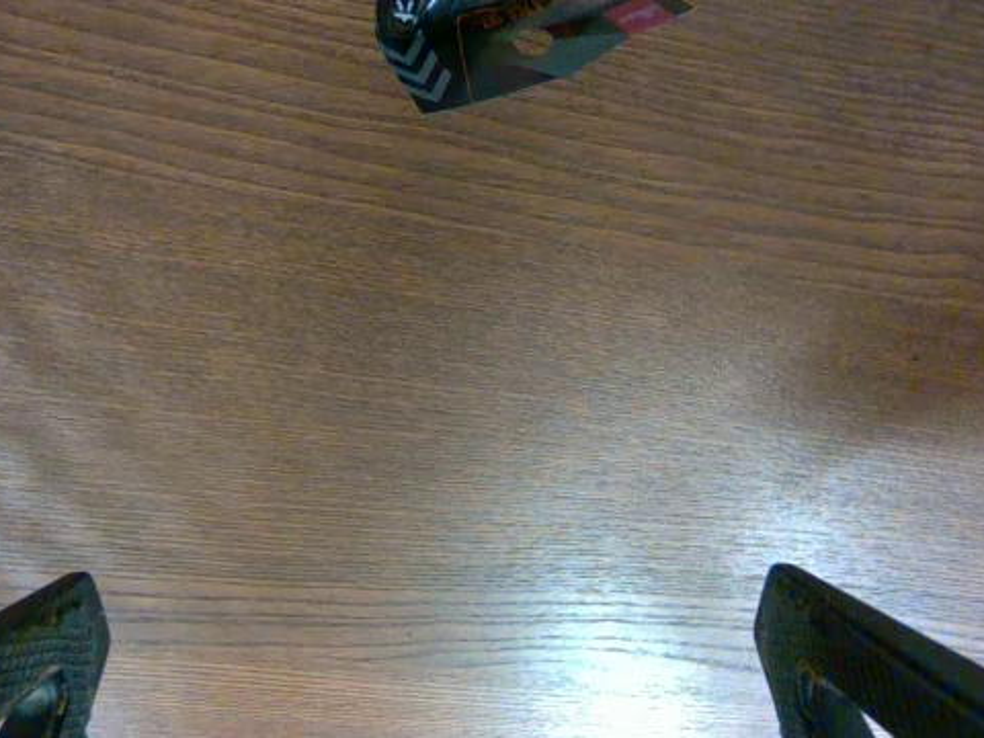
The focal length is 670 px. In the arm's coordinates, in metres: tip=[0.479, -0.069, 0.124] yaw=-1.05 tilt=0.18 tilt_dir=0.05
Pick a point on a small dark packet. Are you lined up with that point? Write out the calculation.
Small dark packet: pixel (472, 50)
Where the gripper would land: (402, 355)
Offset right in the picture ≈ 0.018 m
Offset up in the picture ≈ 0.089 m
Picture right, in the arm's axes = (cos(yaw), sin(yaw)) = (cos(-1.05), sin(-1.05)) = (0.498, -0.867)
Picture up, in the arm's axes = (-sin(yaw), cos(yaw)) = (0.867, 0.498)
Move = offset right · picture right + offset up · picture up = 0.018 · (0.498, -0.867) + 0.089 · (0.867, 0.498) = (0.086, 0.029) m
Goal = tip + move = (0.479, -0.069) + (0.086, 0.029) = (0.565, -0.040) m
Length of the move = √(0.086² + 0.029²) = 0.091 m
Lined up (within 0.02 m)? 0.091 ≥ 0.02, so no
